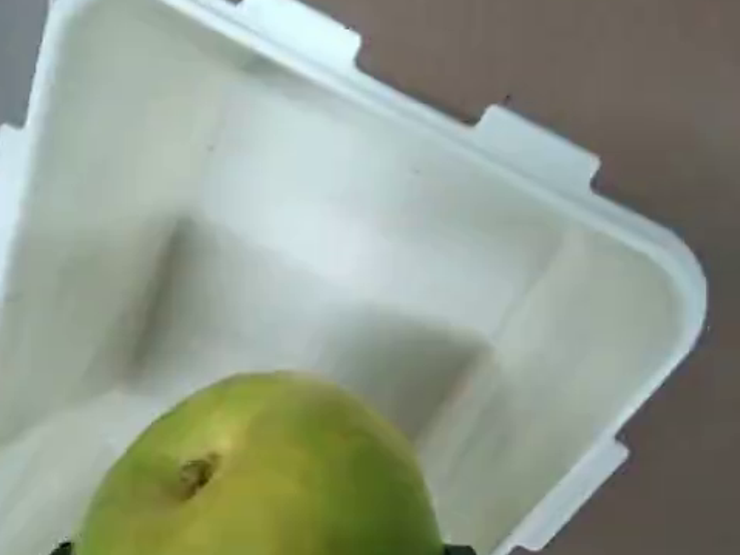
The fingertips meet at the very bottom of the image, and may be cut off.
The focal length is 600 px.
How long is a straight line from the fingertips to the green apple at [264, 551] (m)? 0.048 metres.
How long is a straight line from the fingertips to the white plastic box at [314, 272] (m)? 0.118 metres.
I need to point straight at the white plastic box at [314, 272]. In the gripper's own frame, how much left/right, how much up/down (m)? Right 0.011 metres / up 0.074 metres.
